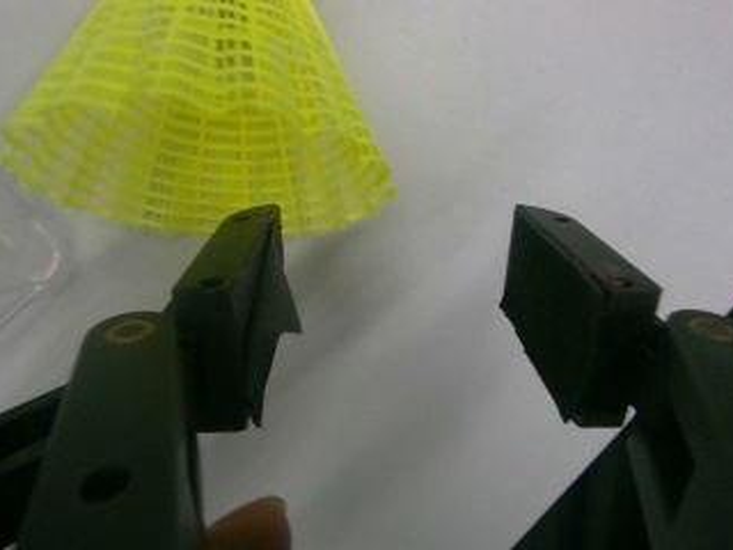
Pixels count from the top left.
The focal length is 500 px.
> Range to the surface at (x=651, y=108)?
(a) 26 centimeters (b) 15 centimeters (c) 47 centimeters
b
> Which one is closer up, the surface at (x=388, y=264) or the surface at (x=266, y=221)?
(a) the surface at (x=388, y=264) (b) the surface at (x=266, y=221)
b
> Where along the depth axis is the surface at (x=617, y=232), counting from the camera?
(a) 15 centimeters (b) 32 centimeters (c) 22 centimeters (d) 10 centimeters
a
> i need the depth for the surface at (x=259, y=175)
(a) 7 centimeters (b) 12 centimeters
b
> From the camera's point of view, is the surface at (x=660, y=76) more than 6.7 centimeters away?
(a) No (b) Yes
b
> What depth would a depth sensor at the camera report for the surface at (x=628, y=335)?
(a) 4 centimeters (b) 8 centimeters
b
> Could you tell me how far apart the surface at (x=651, y=108) and the surface at (x=660, y=76) really are? Roughly is fine.
1 centimeter.
> How far do you reckon the surface at (x=617, y=232) is from the surface at (x=628, y=335)?
(a) 8 centimeters (b) 16 centimeters
a
